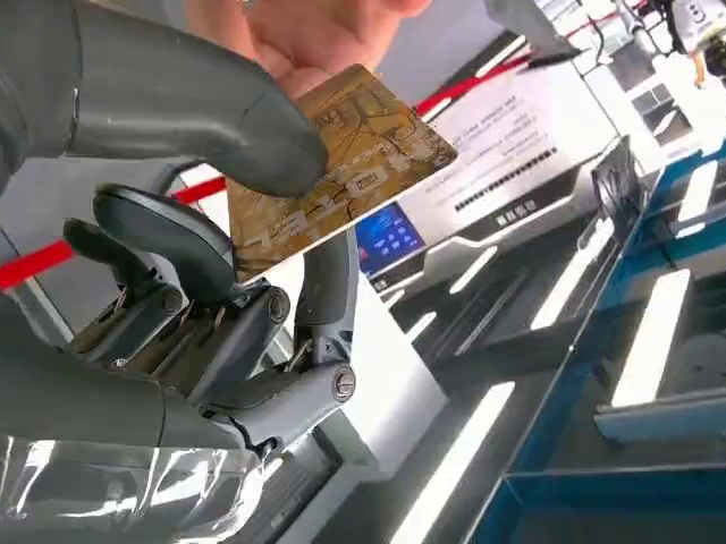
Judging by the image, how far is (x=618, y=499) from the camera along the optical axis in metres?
2.06

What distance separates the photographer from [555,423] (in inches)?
102.19

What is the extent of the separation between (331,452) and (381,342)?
917mm

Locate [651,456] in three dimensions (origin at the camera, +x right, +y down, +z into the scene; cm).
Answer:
(126.3, 81.4, 226.1)

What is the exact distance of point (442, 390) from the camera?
3964mm

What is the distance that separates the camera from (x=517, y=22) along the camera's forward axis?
9.737 ft

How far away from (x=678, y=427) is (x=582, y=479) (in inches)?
19.31

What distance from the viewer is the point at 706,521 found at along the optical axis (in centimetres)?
191.1

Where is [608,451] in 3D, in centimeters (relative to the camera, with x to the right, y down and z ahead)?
(114.5, 84.6, 239.5)

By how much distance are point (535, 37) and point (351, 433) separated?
2764 millimetres

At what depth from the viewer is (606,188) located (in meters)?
4.52

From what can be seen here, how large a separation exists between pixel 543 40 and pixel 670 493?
2.40 metres

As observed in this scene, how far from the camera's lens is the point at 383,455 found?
3423 mm

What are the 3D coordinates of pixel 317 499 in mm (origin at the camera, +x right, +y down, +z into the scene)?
(-324, 1580, 3364)

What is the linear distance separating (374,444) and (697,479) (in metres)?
1.96

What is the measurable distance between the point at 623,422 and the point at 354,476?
189.9 centimetres

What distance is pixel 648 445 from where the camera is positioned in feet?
7.58

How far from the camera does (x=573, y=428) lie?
2606 mm
